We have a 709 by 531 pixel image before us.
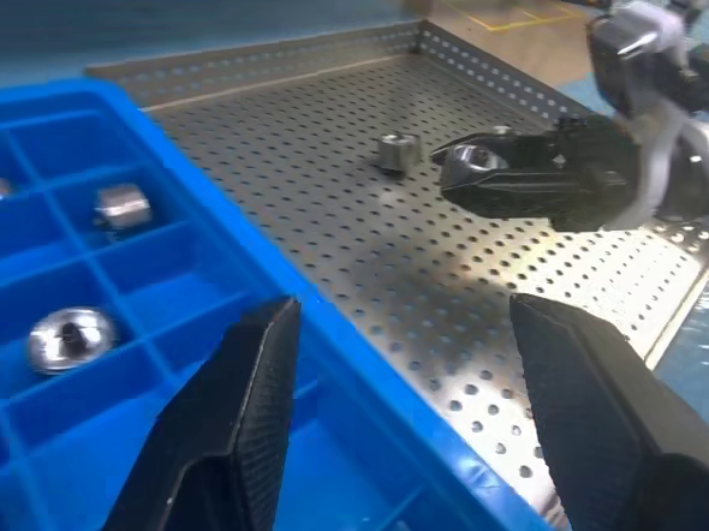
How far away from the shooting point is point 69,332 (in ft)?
0.647

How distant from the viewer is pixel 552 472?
0.084 metres

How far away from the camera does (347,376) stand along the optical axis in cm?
18.5

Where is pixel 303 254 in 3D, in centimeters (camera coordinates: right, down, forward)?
(-3.2, -0.7, 30.2)

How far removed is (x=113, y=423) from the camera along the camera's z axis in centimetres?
19.4

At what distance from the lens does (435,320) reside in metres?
0.284

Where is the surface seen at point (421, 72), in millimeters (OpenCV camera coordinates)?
(79, -228, 553)

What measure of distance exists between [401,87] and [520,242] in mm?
251

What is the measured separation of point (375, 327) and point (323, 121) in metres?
0.234

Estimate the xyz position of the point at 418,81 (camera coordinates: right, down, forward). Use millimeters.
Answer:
(73, -211, 536)

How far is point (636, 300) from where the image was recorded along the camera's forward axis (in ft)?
1.096

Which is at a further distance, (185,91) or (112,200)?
(185,91)

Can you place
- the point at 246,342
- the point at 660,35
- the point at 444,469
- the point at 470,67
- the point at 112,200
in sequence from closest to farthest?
1. the point at 246,342
2. the point at 444,469
3. the point at 660,35
4. the point at 112,200
5. the point at 470,67

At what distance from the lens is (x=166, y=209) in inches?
10.11

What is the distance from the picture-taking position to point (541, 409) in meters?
0.090

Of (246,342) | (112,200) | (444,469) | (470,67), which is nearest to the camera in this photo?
(246,342)

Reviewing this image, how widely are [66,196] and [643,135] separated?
1.004 ft

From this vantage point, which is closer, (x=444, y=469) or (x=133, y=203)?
(x=444, y=469)

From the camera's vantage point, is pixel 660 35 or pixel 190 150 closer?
pixel 660 35

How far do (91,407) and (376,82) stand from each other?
1.420 ft

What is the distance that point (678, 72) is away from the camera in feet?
0.726

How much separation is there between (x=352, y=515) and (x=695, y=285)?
32.2 cm

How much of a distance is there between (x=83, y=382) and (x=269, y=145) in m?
0.253
